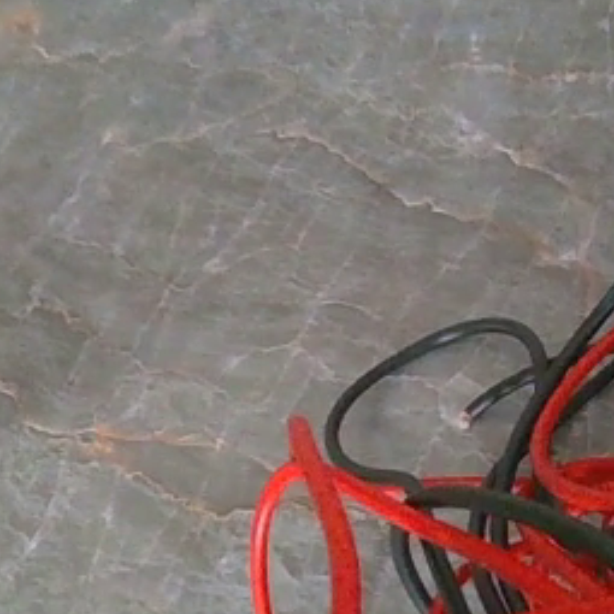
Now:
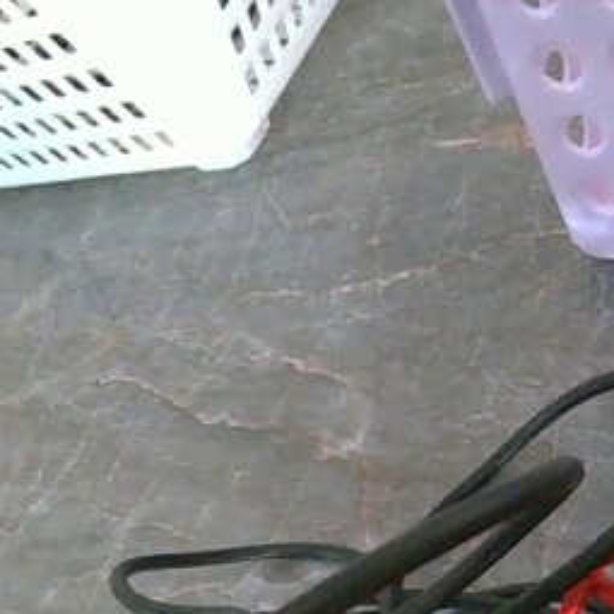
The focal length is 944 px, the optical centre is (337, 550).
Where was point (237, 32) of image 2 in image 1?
out of view
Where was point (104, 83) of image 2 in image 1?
out of view
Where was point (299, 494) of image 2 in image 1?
[515, 299]
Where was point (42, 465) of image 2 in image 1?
[213, 220]
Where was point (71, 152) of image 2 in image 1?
out of view
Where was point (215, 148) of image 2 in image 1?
out of view
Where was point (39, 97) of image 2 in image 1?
out of view
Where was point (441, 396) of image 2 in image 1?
out of view
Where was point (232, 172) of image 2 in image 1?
out of view
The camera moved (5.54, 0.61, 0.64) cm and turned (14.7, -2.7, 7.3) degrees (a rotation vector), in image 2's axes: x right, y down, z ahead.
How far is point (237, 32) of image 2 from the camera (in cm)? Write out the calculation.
In image 1: out of view, so can't triangulate
Depth ≈ 27.1 cm
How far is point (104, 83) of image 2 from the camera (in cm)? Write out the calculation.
In image 1: out of view, so can't triangulate
Depth ≈ 26.9 cm
